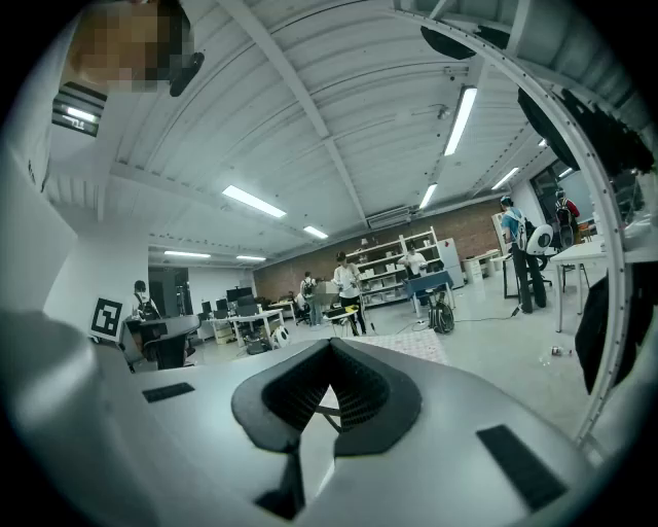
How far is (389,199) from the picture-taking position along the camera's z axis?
406.3 cm

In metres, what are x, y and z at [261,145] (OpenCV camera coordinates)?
(-0.949, -1.684, 1.728)

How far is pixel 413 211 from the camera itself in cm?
465.3

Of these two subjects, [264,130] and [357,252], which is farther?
[357,252]

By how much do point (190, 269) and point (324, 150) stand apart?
5772 millimetres

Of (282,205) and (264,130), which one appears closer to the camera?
(264,130)

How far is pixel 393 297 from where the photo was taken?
15.750ft

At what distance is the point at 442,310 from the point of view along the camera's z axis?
199.0cm

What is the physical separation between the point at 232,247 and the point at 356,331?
15.328ft

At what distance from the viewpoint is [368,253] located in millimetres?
5382

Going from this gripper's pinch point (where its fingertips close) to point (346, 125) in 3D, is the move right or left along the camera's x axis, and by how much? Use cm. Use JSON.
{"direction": "right", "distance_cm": 25.3}

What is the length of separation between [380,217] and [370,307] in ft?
10.080

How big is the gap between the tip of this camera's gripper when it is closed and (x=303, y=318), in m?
5.056

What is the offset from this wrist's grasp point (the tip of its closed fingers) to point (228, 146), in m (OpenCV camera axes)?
(-1.352, -1.664, 1.440)

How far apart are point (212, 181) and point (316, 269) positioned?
419.7 centimetres

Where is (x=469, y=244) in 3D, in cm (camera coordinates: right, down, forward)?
(459.6, -70.7, 400.7)

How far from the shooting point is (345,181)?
278.4 centimetres

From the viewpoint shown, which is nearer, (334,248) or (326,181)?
(326,181)

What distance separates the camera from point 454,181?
3215 millimetres

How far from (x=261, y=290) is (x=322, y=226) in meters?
3.458

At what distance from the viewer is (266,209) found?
2.663 metres

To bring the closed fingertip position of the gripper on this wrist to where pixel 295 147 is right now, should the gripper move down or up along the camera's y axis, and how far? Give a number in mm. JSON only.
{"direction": "up", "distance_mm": 1814}

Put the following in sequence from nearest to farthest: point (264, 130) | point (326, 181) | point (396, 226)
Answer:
point (264, 130)
point (326, 181)
point (396, 226)

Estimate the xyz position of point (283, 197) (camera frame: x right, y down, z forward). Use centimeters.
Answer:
(-98.7, -146.9, 304.7)

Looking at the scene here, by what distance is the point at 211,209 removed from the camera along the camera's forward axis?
8.631ft

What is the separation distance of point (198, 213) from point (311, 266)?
389.0 centimetres

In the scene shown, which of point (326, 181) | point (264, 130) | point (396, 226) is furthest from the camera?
point (396, 226)
